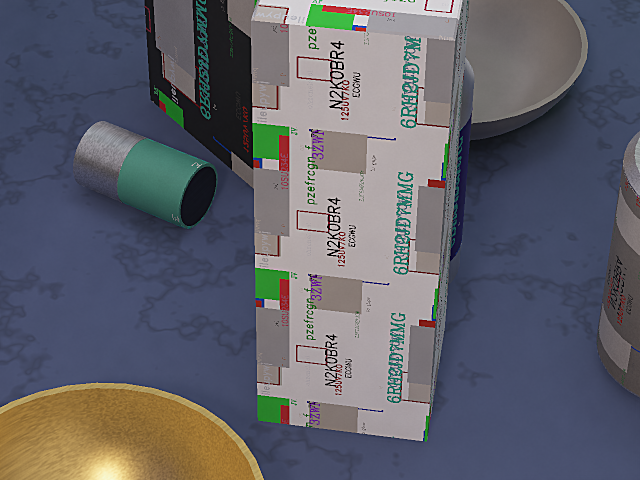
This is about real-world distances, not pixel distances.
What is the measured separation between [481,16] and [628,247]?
0.264 m

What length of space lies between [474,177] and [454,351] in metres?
0.121

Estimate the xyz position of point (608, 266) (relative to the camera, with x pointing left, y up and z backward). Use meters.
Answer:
(-0.122, -0.011, -0.797)

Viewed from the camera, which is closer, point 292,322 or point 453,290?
point 292,322

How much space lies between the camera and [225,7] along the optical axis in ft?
2.816

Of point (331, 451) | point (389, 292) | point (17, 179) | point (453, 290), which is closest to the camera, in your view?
point (389, 292)

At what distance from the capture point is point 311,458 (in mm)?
782

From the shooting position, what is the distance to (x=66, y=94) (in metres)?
0.966

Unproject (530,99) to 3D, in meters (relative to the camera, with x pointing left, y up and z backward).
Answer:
(-0.107, 0.071, -0.953)

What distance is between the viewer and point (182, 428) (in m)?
0.748

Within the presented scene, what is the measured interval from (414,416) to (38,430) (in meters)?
0.154

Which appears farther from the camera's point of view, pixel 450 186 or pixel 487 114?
pixel 487 114

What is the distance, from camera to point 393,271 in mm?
728

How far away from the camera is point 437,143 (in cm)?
68.3

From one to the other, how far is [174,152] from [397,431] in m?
0.183

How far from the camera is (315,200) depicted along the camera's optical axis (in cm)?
71.0

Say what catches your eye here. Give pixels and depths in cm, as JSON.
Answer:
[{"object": "battery", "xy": [145, 174], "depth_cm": 87.4}]

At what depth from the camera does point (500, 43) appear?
3.245ft
